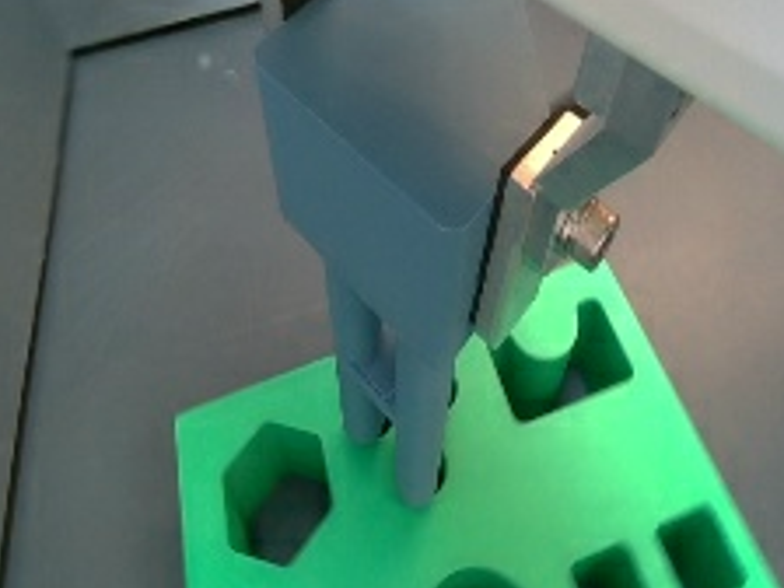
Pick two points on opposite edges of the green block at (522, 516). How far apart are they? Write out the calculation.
Real span ≈ 23.7 cm
Endpoints: (183, 516), (736, 516)
Span in the image = 736 - 183 = 553 px
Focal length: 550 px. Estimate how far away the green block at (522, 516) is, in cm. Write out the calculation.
Depth = focal length * real span / span in the image = 550 * 23.7 / 553 = 23.6 cm
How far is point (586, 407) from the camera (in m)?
0.252
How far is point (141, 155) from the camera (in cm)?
42.4
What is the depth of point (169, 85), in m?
0.457
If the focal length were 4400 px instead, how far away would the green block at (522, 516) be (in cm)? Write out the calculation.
Depth = focal length * real span / span in the image = 4400 * 23.7 / 553 = 188.6 cm
